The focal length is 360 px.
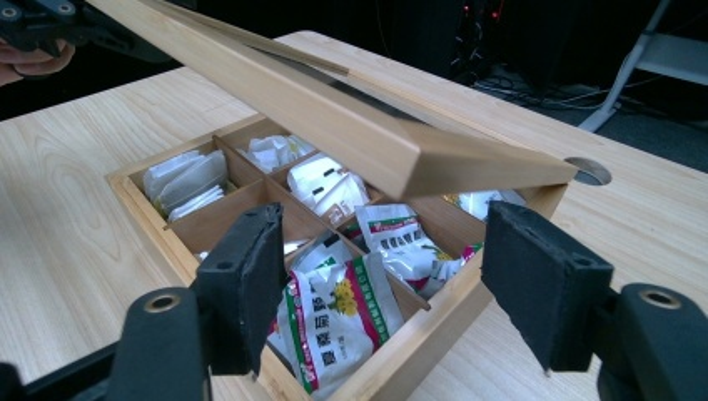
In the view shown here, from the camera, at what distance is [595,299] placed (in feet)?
0.22

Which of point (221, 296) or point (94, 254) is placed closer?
point (221, 296)

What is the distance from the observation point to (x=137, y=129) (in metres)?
0.43

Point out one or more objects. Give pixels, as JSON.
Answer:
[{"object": "raised lid", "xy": [334, 117]}]

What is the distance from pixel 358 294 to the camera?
0.641ft

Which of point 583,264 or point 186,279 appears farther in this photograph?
point 186,279

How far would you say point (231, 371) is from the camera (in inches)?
2.76

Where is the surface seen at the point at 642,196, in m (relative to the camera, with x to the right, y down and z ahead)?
(0.284, -0.004, 0.354)

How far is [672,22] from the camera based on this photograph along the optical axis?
154.4cm

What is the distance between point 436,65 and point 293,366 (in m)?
1.68

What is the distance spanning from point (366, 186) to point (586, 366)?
22.1cm

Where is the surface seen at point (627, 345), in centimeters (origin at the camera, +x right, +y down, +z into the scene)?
(4.4, 2.3, 5.8)

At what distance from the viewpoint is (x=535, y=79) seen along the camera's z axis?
1687mm

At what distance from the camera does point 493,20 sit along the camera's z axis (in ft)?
6.04

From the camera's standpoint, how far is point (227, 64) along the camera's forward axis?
117 millimetres

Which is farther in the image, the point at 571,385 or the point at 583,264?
the point at 571,385

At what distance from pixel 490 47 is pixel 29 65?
2073 mm

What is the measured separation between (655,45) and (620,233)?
5.685 feet
